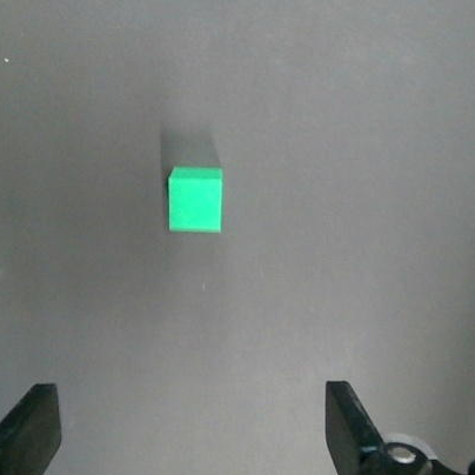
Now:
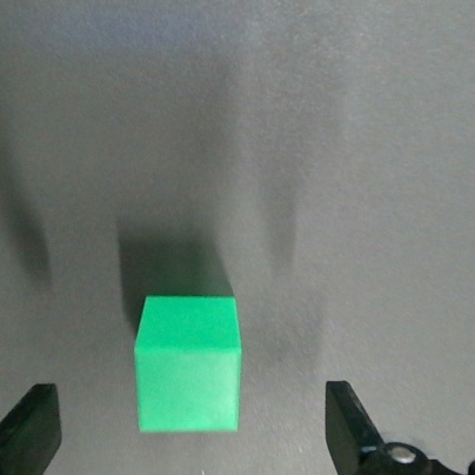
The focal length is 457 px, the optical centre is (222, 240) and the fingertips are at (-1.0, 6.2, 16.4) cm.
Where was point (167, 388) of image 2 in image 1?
[184, 201]
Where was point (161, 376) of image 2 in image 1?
[181, 194]
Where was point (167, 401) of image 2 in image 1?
[184, 209]
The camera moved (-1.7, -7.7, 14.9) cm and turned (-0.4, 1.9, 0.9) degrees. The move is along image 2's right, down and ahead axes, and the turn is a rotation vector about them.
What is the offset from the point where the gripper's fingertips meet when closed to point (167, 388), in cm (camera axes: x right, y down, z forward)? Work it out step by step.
In image 1: (184, 201)
Lens distortion: small
Corrected for the turn = (184, 201) rotated by (0.4, -1.9, -0.9) degrees = (168, 198)
Shift in y = 198 - 388 = -190 px
Pixels from centre = 198 - 240 = -42 px
Depth = (focal length · move down - pixels from centre · move ahead) / shift = (457 · (-7.7) - (-42) · 14.9) / (-190) = (-3518.9 - (-625.8)) / (-190) = -2893.1 / (-190) = 15.2 cm
Right of the camera = (x - centre x) · depth / focal length = (167 - 222) · 15.2 / 457 = -1.8 cm
Down from the camera = (y - centre y) · depth / focal length = (388 - 240) · 15.2 / 457 = 4.9 cm
From the fingertips = (right, down, depth) - fingertips = (-1.8, 4.9, 15.2) - (-1.0, 6.2, 16.4) = (-0.8, -1.3, -1.2) cm
Between the fingers? maybe
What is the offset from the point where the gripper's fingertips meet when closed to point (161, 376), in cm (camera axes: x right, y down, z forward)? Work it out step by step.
In image 1: (181, 194)
Lens distortion: small
Corrected for the turn = (181, 194) rotated by (0.4, -1.9, -0.9) degrees = (165, 191)
Shift in y = 191 - 376 = -185 px
Pixels from centre = 191 - 240 = -49 px
Depth = (focal length · move down - pixels from centre · move ahead) / shift = (457 · (-7.7) - (-49) · 14.9) / (-185) = (-3518.9 - (-730.1)) / (-185) = -2788.8 / (-185) = 15.1 cm
Right of the camera = (x - centre x) · depth / focal length = (161 - 222) · 15.1 / 457 = -2.0 cm
Down from the camera = (y - centre y) · depth / focal length = (376 - 240) · 15.1 / 457 = 4.5 cm
From the fingertips = (right, down, depth) - fingertips = (-2.0, 4.5, 15.1) - (-1.0, 6.2, 16.4) = (-1.0, -1.7, -1.3) cm
Between the fingers? no
